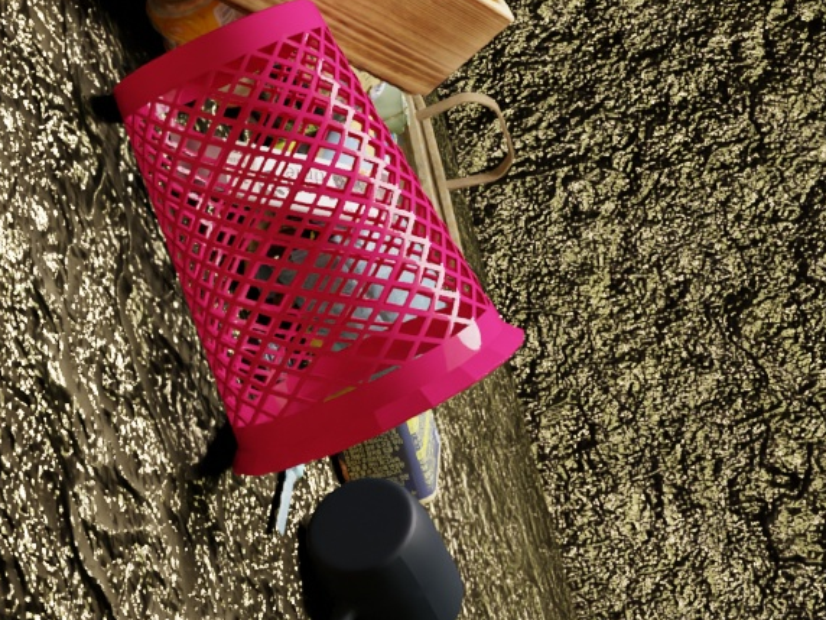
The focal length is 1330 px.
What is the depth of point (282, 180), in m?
0.858
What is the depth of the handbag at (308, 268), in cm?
95.8
